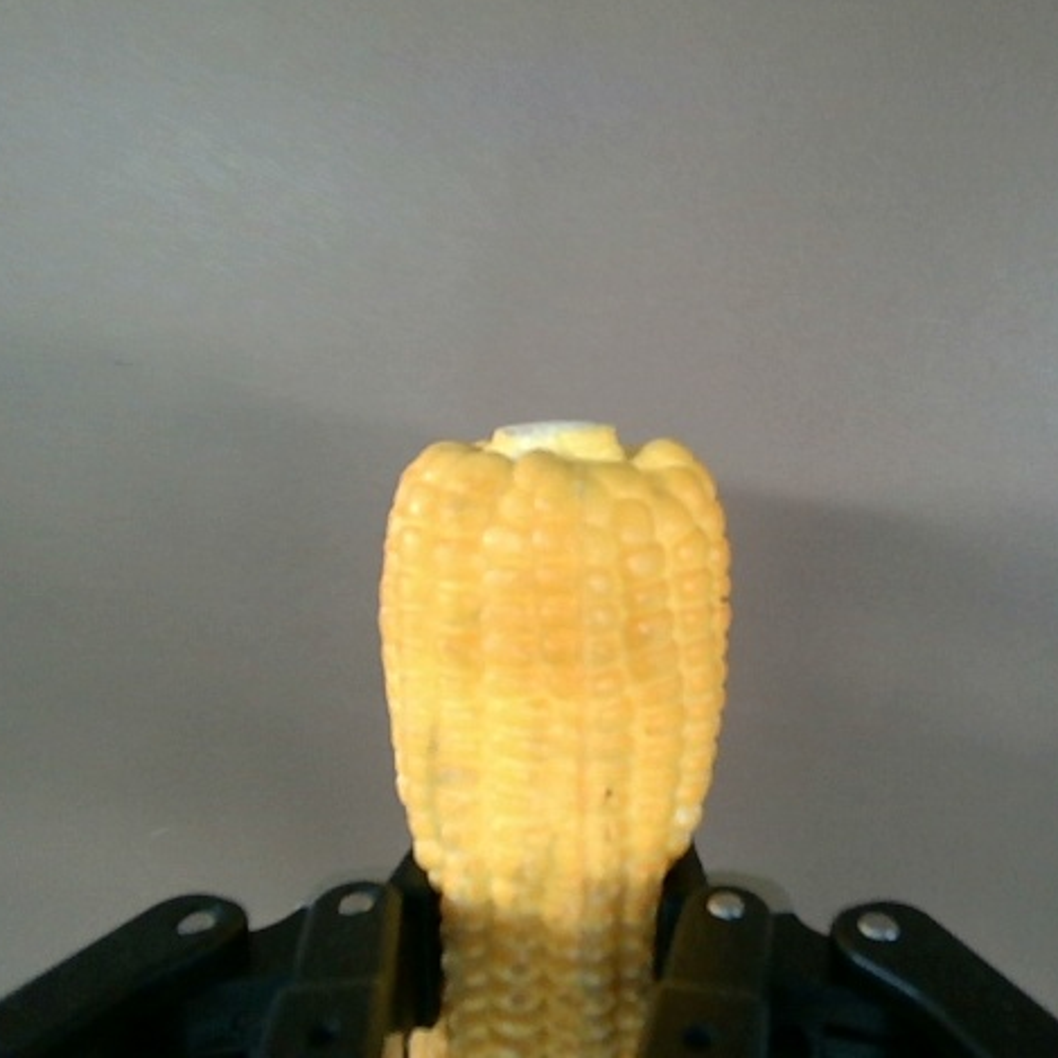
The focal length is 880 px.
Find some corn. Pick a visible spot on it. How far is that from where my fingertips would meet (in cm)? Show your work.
Where the fingertips would meet: pixel (568, 838), depth ≈ 16.4 cm
Corn: pixel (558, 560), depth ≈ 11.6 cm
Forward = object depth - fingertip depth = 11.6 - 16.4 = -4.8 cm
Right of the fingertips ≈ 0.2 cm
Down from the fingertips ≈ -5.4 cm
Total distance = sqrt(forward^2 + right^2 + down^2) = sqrt((-4.8)^2 + 0.2^2 + (-5.4)^2) = 7.2 cm
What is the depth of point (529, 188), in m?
0.233
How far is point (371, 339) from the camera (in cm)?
24.2
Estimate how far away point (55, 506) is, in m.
0.253
